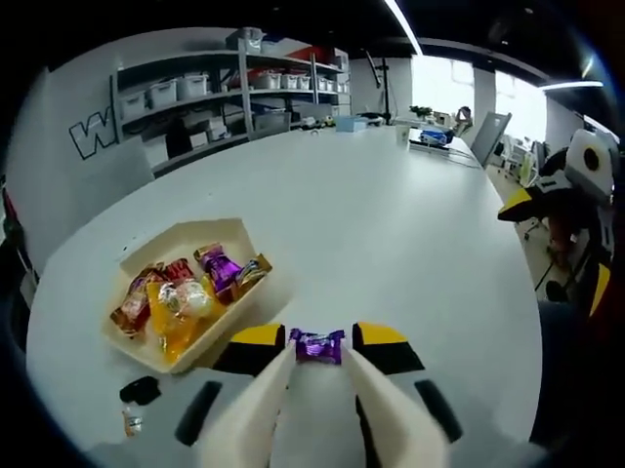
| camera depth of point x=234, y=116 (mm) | 2379 |
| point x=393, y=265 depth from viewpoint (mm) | 209 |
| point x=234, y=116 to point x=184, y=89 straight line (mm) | 1121 |
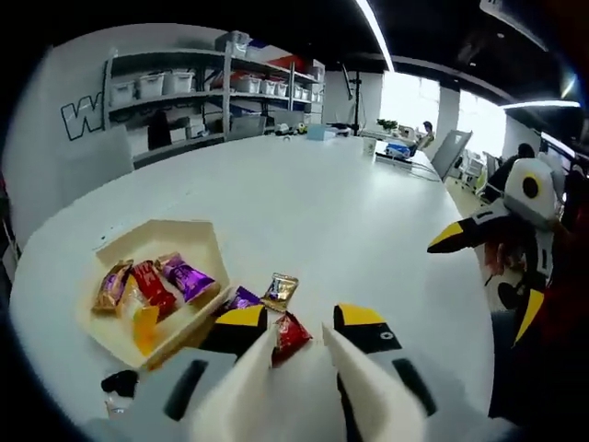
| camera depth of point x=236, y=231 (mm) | 280 |
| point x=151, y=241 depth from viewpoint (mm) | 225 |
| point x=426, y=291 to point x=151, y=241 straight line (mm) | 372 |
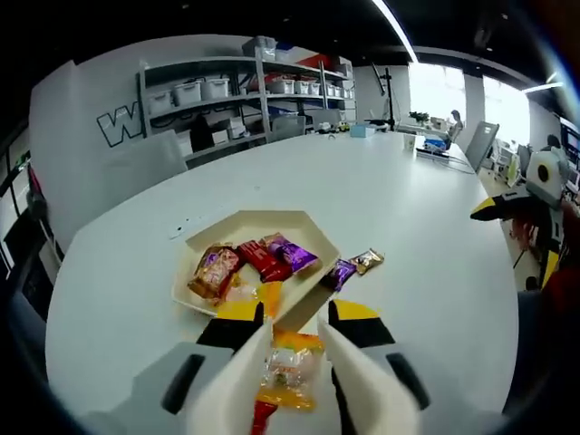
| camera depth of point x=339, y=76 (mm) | 3169 |
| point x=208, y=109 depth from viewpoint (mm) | 2064 |
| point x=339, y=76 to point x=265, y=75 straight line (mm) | 1686 |
